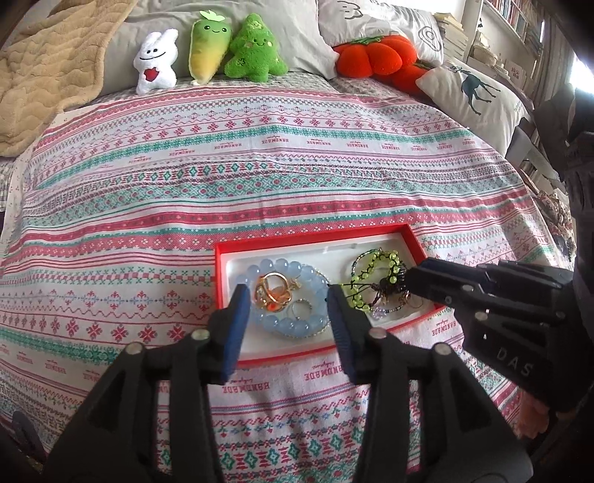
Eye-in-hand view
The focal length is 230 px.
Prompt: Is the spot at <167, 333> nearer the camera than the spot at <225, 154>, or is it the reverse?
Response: the spot at <167, 333>

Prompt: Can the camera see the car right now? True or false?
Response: false

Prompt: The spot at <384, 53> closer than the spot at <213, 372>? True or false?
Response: false

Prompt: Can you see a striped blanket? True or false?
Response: true

